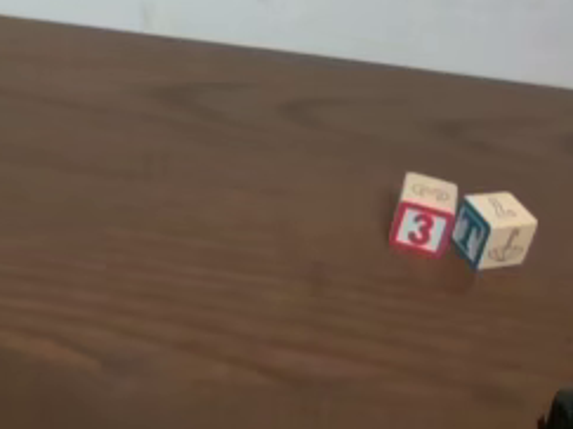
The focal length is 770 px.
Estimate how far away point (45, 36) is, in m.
0.58
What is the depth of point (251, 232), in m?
0.41
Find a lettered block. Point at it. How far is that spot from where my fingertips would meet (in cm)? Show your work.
Where the fingertips would meet: at (255, 427), depth ≈ 9.5 cm
Lettered block: at (427, 199), depth ≈ 40.5 cm
Forward = object depth - fingertip depth = 40.5 - 9.5 = 31.0 cm
Right of the fingertips ≈ 8.8 cm
Down from the fingertips ≈ -1.1 cm
Distance = √(forward² + right² + down²) = √(31.0² + 8.8² + (-1.1)²) = 32.2 cm
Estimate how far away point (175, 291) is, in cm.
36.0
